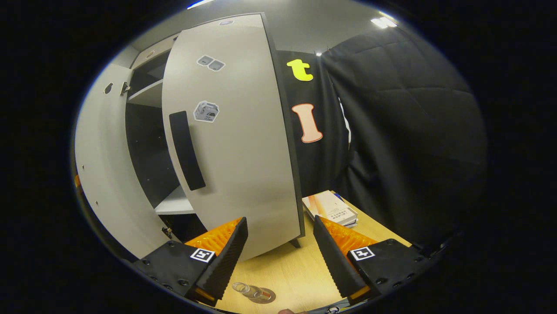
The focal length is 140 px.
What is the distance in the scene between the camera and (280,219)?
1.149 ft

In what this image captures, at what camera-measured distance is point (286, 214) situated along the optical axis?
358mm

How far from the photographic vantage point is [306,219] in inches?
24.70

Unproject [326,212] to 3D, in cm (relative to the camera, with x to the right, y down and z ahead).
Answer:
(19.7, 24.4, 51.7)

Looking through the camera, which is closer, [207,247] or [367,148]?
[207,247]

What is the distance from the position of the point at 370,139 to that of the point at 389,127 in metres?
0.177

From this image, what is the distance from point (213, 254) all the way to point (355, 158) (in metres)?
1.084

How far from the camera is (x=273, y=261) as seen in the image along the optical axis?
40.0 centimetres

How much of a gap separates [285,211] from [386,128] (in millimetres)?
810

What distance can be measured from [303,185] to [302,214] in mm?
640

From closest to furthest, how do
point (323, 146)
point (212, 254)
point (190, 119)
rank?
point (212, 254) → point (190, 119) → point (323, 146)

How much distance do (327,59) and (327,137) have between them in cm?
82.3

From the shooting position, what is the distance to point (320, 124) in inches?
39.08

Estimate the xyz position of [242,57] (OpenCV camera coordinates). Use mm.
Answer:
(-81, -259, 219)

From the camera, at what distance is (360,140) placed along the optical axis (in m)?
0.864

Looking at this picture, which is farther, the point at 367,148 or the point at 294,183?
the point at 367,148

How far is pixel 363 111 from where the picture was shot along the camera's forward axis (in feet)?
2.567

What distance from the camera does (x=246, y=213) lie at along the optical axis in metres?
0.302

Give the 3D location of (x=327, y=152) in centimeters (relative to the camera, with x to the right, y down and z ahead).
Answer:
(35.9, -6.7, 99.5)

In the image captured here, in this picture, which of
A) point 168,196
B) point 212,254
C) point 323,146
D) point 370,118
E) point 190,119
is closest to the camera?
point 212,254

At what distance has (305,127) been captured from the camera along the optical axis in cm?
96.3

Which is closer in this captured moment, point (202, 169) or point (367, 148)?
point (202, 169)

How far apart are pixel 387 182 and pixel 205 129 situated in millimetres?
972
